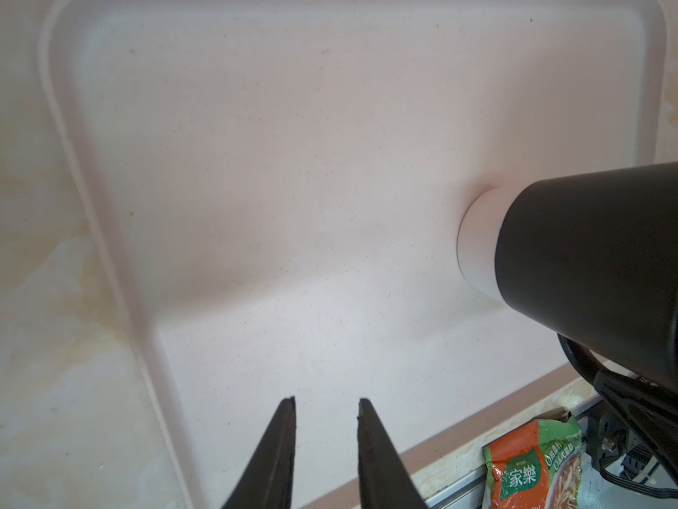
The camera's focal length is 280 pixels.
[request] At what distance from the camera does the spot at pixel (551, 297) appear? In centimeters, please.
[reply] Looks like 13.5 centimeters.
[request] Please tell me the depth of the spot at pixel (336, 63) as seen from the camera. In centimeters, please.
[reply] Looks like 13.9 centimeters.
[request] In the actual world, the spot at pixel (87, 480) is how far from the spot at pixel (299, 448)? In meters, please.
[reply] Roughly 0.105 meters.
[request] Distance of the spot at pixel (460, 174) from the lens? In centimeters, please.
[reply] 17.9 centimeters.
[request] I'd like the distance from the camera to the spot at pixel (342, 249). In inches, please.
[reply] About 6.2 inches.
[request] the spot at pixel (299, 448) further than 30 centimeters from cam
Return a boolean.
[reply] false
